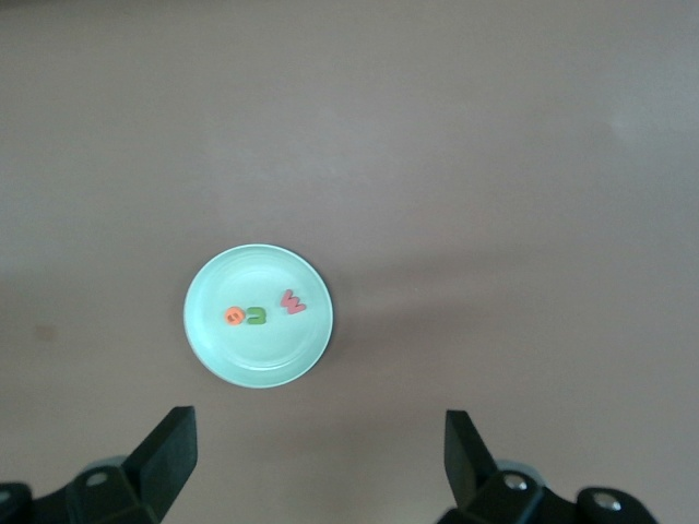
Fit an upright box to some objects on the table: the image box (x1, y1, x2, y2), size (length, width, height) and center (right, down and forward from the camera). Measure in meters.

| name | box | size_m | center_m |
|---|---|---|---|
| turquoise plate | [183, 245, 333, 388] | [0.194, 0.190, 0.020] | [-0.122, 0.074, 0.579] |

